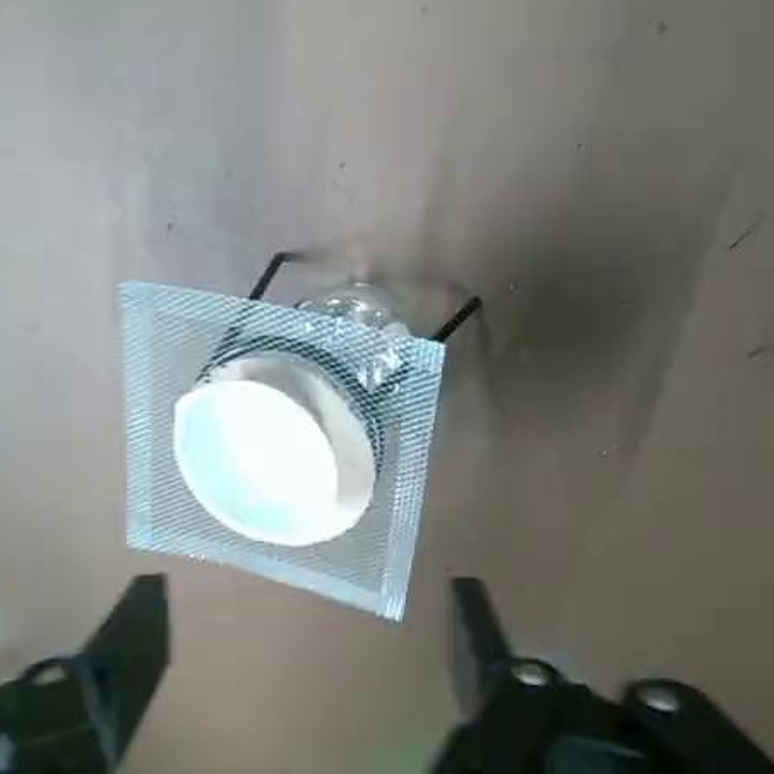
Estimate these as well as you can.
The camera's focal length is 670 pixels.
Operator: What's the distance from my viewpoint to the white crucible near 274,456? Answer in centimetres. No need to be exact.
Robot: 24 centimeters
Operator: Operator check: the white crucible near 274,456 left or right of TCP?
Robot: left
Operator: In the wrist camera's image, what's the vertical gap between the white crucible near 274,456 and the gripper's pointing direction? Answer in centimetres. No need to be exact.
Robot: up 1 centimeter
